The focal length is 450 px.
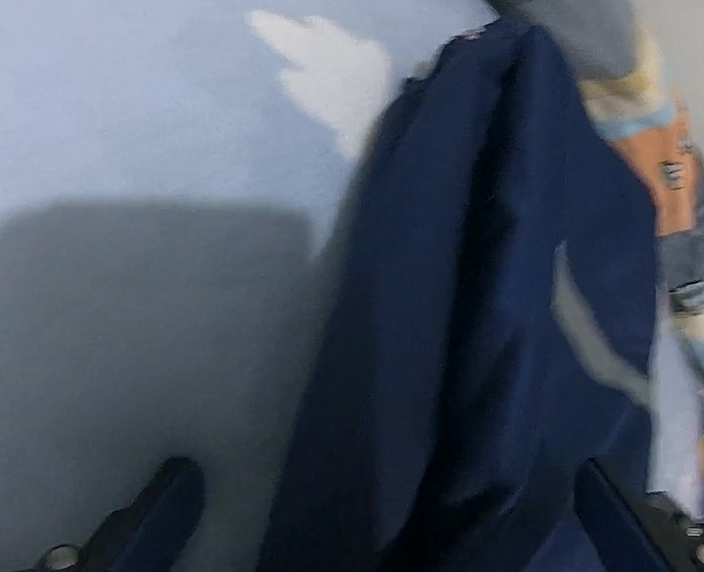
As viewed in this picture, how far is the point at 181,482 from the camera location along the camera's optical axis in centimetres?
9.5

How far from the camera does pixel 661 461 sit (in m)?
0.424

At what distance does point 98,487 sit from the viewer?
94mm

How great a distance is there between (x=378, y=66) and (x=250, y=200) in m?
0.124

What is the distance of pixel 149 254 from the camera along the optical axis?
122mm

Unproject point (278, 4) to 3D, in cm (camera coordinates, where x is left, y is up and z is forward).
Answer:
(3.8, 13.7, 18.5)

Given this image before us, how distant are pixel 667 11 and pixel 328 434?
1073mm

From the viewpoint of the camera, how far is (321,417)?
0.128 m

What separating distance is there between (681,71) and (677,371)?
0.735m

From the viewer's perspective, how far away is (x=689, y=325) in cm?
59.9

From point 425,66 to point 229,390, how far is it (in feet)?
0.742

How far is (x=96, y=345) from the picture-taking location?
0.106 metres

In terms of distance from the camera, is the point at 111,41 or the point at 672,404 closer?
the point at 111,41

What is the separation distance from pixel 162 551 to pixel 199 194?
0.343ft

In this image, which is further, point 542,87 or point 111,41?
point 542,87

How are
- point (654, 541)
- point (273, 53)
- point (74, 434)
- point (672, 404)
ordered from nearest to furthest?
point (654, 541) → point (74, 434) → point (273, 53) → point (672, 404)

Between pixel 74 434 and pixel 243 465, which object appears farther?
pixel 243 465

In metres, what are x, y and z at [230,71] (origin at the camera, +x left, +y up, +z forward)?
(0.048, 0.085, 0.157)

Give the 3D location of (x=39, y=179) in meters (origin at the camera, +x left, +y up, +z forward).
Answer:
(0.090, 0.033, 0.104)

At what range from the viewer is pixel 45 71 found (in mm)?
109

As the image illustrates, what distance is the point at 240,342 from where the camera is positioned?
0.442 ft

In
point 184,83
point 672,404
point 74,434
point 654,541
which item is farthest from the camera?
point 672,404

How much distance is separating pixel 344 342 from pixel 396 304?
20 mm
